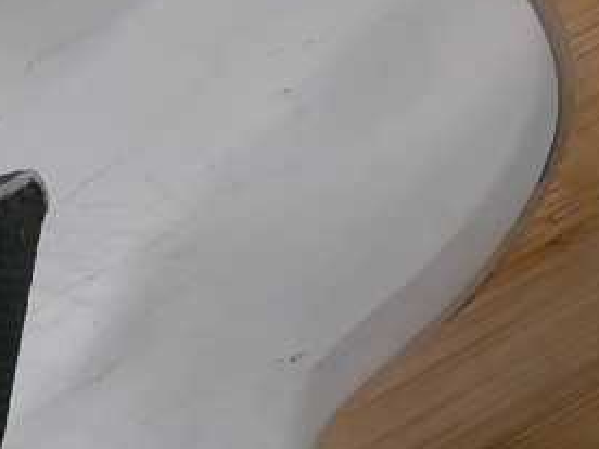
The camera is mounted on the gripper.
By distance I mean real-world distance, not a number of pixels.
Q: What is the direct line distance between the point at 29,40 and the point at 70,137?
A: 2 cm or so.
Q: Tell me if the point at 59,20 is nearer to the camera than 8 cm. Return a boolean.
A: False
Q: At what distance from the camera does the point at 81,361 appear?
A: 16 cm or so.
